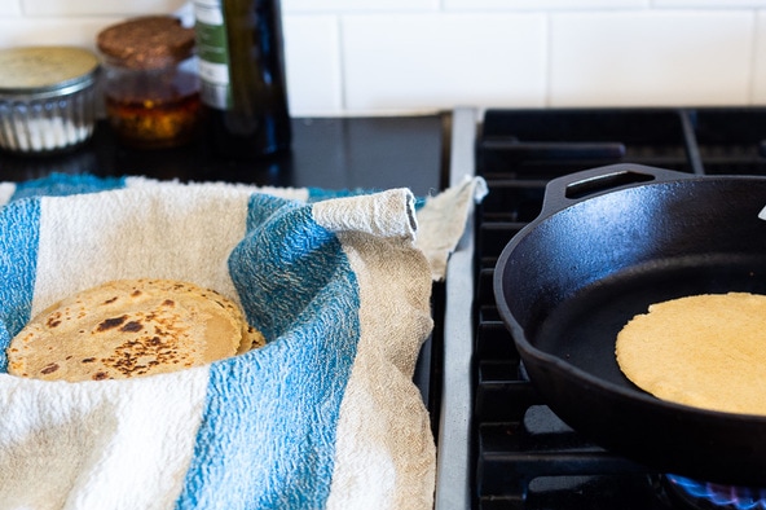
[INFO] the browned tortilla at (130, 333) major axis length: 0.138 metres
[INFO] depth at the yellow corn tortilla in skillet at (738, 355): 0.975 metres
